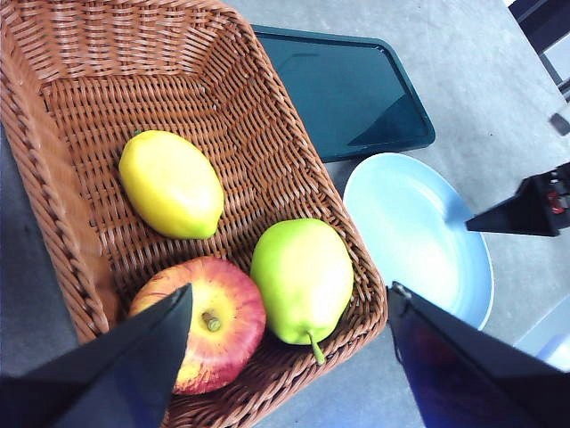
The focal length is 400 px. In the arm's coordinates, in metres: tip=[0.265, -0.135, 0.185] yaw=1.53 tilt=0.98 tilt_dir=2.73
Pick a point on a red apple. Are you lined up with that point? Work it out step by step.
Red apple: at (209, 320)
Going straight down, the gripper lands at: (165, 385)
Gap right in the picture ≈ 0.004 m
Gap up in the picture ≈ 0.023 m
Picture right, in the arm's axes = (cos(yaw), sin(yaw)) = (cos(1.53), sin(1.53)) = (0.041, 0.999)
Picture up, in the arm's axes = (-sin(yaw), cos(yaw)) = (-0.999, 0.041)
Move = gap right × picture right + gap up × picture up = 0.004 × (0.041, 0.999) + 0.023 × (-0.999, 0.041) = (-0.023, 0.005) m
Target = tip + move = (0.265, -0.135) + (-0.023, 0.005) = (0.242, -0.130) m
Distance to move = √((-0.023)² + 0.005²) = 0.024 m
Lined up (within 0.02 m)? 0.024 ≥ 0.02, so no
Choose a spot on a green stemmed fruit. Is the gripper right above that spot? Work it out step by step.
Green stemmed fruit: at (304, 276)
Going straight down, the gripper lands at: (165, 385)
Gap right in the picture ≈ 0.059 m
Gap up in the picture ≈ 0.055 m
Picture right, in the arm's axes = (cos(yaw), sin(yaw)) = (cos(1.53), sin(1.53)) = (0.041, 0.999)
Picture up, in the arm's axes = (-sin(yaw), cos(yaw)) = (-0.999, 0.041)
Move = gap right × picture right + gap up × picture up = 0.059 × (0.041, 0.999) + 0.055 × (-0.999, 0.041) = (-0.053, 0.061) m
Target = tip + move = (0.265, -0.135) + (-0.053, 0.061) = (0.212, -0.074) m
Distance to move = √((-0.053)² + 0.061²) = 0.081 m
Lined up (within 0.02 m)? 0.081 ≥ 0.02, so no
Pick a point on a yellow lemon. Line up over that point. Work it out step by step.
Yellow lemon: at (172, 183)
Going straight down, the gripper lands at: (165, 385)
Gap right in the picture ≈ -0.025 m
Gap up in the picture ≈ 0.108 m
Picture right, in the arm's axes = (cos(yaw), sin(yaw)) = (cos(1.53), sin(1.53)) = (0.041, 0.999)
Picture up, in the arm's axes = (-sin(yaw), cos(yaw)) = (-0.999, 0.041)
Move = gap right × picture right + gap up × picture up = -0.025 × (0.041, 0.999) + 0.108 × (-0.999, 0.041) = (-0.109, -0.021) m
Target = tip + move = (0.265, -0.135) + (-0.109, -0.021) = (0.156, -0.156) m
Distance to move = √((-0.109)² + (-0.021)²) = 0.111 m
Already lined up (within 0.02 m)? 0.111 ≥ 0.02, so no
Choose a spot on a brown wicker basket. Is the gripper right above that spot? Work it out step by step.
Brown wicker basket: at (267, 161)
Going straight down, the gripper lands at: (165, 385)
Gap right in the picture ≈ 0.051 m
Gap up in the picture ≈ 0.170 m
Picture right, in the arm's axes = (cos(yaw), sin(yaw)) = (cos(1.53), sin(1.53)) = (0.041, 0.999)
Picture up, in the arm's axes = (-sin(yaw), cos(yaw)) = (-0.999, 0.041)
Move = gap right × picture right + gap up × picture up = 0.051 × (0.041, 0.999) + 0.170 × (-0.999, 0.041) = (-0.168, 0.058) m
Target = tip + move = (0.265, -0.135) + (-0.168, 0.058) = (0.097, -0.077) m
Distance to move = √((-0.168)² + 0.058²) = 0.178 m
Lined up (within 0.02 m)? 0.178 ≥ 0.02, so no
